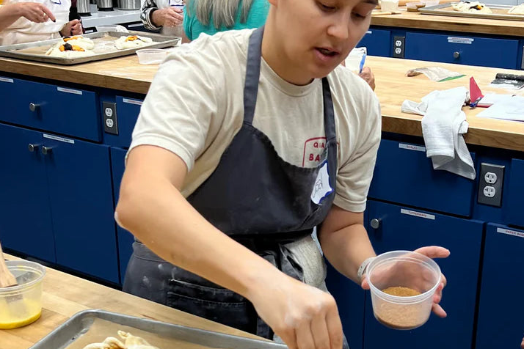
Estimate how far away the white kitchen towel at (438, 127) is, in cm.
235.0
